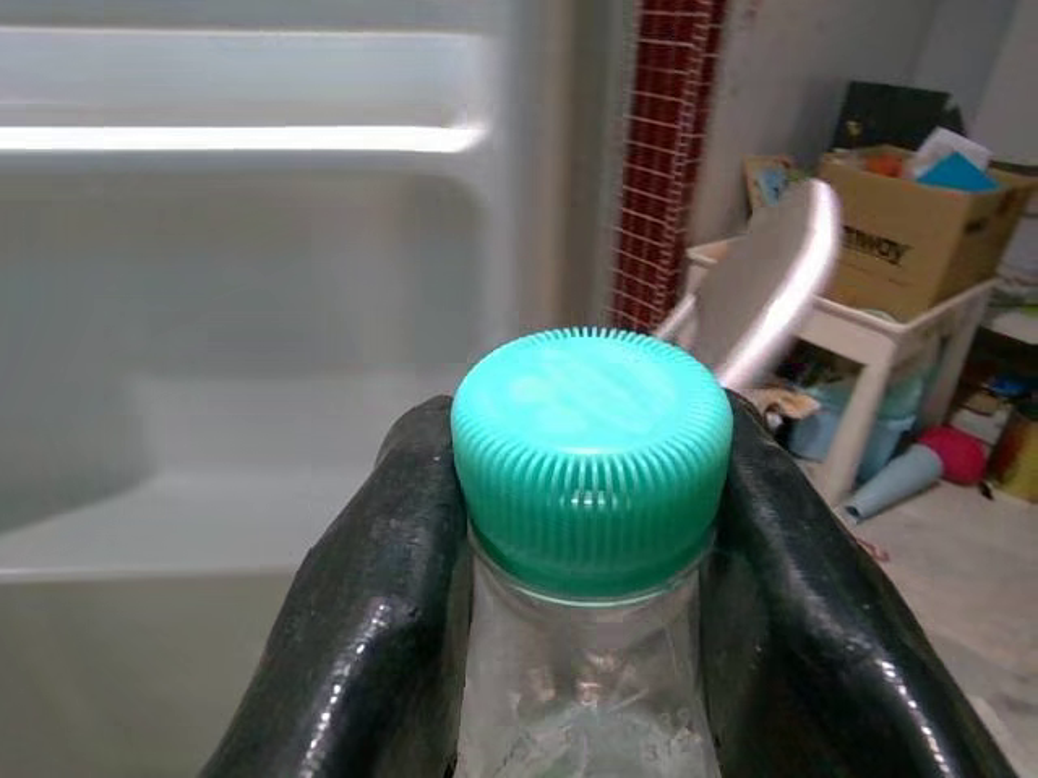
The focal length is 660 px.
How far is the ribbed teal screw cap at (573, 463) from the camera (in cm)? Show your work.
Physical size ≈ 2.8 cm
Edges: (456, 463), (727, 463)
Apparent size = 727 - 456 = 271 px
Depth = focal length * physical size / apparent size = 660 * 2.8 / 271 = 6.8 cm
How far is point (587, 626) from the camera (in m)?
0.07
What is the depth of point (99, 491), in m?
0.38
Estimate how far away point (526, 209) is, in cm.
25.1
